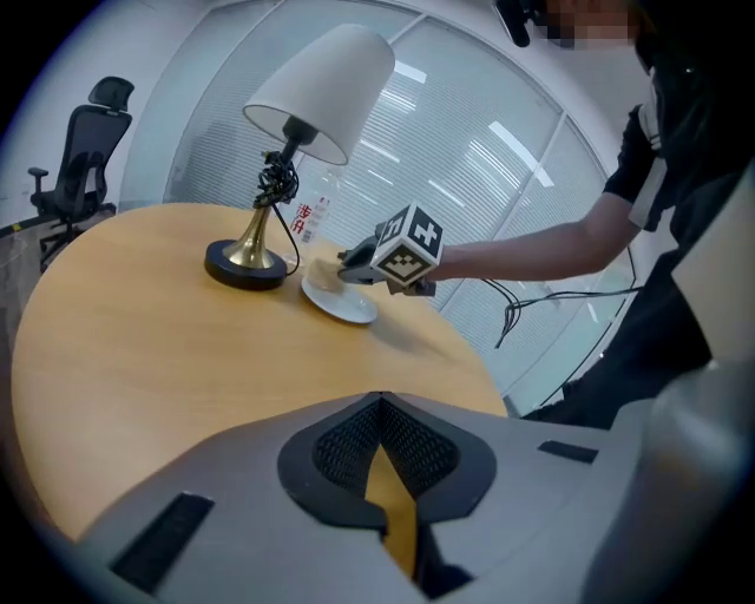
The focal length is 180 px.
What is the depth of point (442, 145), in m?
0.699
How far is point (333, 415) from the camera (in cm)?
7.7
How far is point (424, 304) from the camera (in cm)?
70.2
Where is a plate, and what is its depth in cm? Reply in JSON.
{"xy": [343, 306], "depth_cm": 32.2}
